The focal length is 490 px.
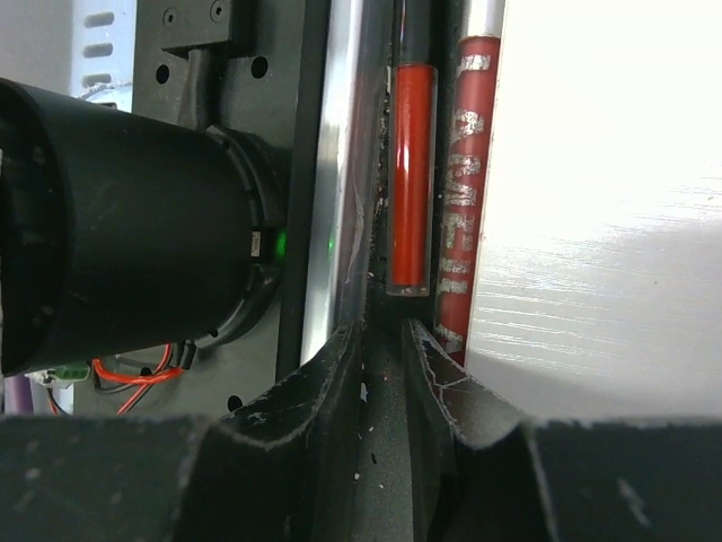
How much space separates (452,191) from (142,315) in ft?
0.266

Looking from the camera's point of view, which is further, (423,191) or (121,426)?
(423,191)

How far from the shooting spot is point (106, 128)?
0.352 ft

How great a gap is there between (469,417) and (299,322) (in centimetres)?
8.1

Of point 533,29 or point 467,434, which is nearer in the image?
point 467,434

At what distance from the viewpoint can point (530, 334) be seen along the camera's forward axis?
0.388 feet

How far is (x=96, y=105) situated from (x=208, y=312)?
5.5cm

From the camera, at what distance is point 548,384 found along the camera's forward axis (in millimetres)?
117

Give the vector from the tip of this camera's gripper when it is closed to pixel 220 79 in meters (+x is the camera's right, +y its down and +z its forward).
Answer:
(-0.049, -0.076, 0.002)

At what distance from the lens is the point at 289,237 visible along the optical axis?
0.141m

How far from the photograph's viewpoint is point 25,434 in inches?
1.36

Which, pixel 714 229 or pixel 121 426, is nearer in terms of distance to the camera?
pixel 121 426

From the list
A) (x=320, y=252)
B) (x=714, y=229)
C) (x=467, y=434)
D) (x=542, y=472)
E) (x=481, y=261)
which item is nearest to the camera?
(x=542, y=472)

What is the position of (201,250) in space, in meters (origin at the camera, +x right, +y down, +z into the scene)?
(-0.039, -0.005, 0.121)

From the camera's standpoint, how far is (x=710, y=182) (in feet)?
0.323

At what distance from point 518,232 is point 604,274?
2.2 centimetres

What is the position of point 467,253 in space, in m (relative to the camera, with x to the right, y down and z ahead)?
(0.028, -0.005, 0.127)

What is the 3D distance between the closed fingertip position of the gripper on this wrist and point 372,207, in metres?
0.037

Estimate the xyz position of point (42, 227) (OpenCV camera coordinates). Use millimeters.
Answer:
(-58, -8, 91)

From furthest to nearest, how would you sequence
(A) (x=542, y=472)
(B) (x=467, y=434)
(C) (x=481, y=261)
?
(C) (x=481, y=261)
(B) (x=467, y=434)
(A) (x=542, y=472)

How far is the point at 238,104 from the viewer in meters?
0.148

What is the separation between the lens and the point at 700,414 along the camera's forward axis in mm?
101

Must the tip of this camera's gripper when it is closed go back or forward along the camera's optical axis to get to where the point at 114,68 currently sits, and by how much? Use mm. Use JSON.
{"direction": "forward", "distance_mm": 33}

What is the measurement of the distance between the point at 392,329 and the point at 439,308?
25 millimetres

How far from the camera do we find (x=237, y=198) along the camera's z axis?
13.1 cm

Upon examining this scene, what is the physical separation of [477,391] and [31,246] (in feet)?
0.278

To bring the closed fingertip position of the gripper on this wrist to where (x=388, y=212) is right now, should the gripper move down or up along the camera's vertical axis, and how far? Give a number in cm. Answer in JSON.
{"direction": "up", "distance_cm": 3.4}
